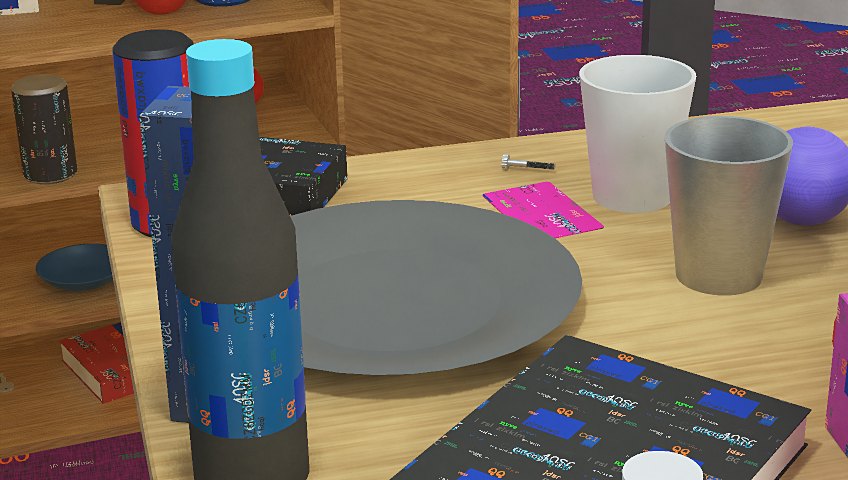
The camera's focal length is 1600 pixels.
(1) In terms of distance from the camera, by what margin does the bolt near <523, 163> exceed the bottle near <237, 286>? Report lengths in centimetres. Tell me briefly.
Solution: 42.4 centimetres.
(2) what is the distance from camera to the spot at pixel <833, 62> minus the distance to the spot at pixel <537, 390>
Report lengths in centimetres. Tell me briefly.
Solution: 250.9 centimetres, approximately.
(3) How far off is the spot at pixel <143, 97> from whoever took this picture? Report lengths in centimetres. Tell me briefly.
Solution: About 103.8 centimetres.
(4) Which of these is closer to the viewer: the cup near <632, 127> or the spot at pixel <44, 475>? Answer in a sentence.
Solution: I'd say the cup near <632, 127>.
